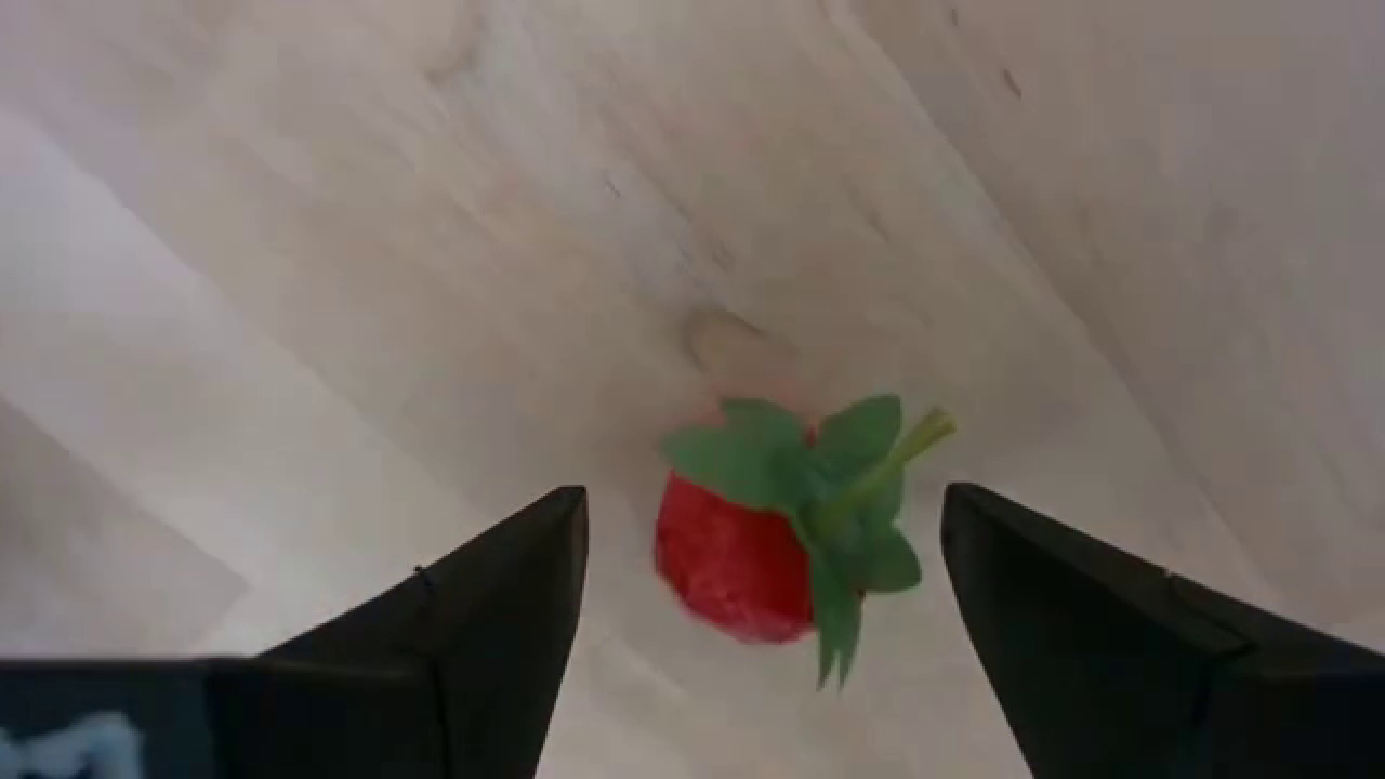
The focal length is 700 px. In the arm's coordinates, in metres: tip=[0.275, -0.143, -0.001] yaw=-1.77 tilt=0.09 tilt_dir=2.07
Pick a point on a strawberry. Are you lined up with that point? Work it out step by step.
Strawberry: at (762, 537)
Going straight down, the gripper lands at: (763, 511)
Gap right in the image ≈ -0.001 m
Gap up in the image ≈ 0.008 m, ignoring height (the point only appears below the landing spot because of the viewpoint)
Image right, in the arm's axes = (cos(yaw), sin(yaw)) = (cos(-1.77), sin(-1.77)) = (-0.198, -0.980)
Image up, in the arm's axes = (-sin(yaw), cos(yaw)) = (0.980, -0.198)
Move = gap right · image right + gap up · image up = -0.001 · (-0.198, -0.980) + 0.008 · (0.980, -0.198) = (0.008, -0.001) m
New position = tip + move = (0.275, -0.143) + (0.008, -0.001) = (0.283, -0.144) m
Distance to move = √(0.008² + (-0.001)²) = 0.008 m
Lined up (within 0.02 m)? 0.008 < 0.02, so yes
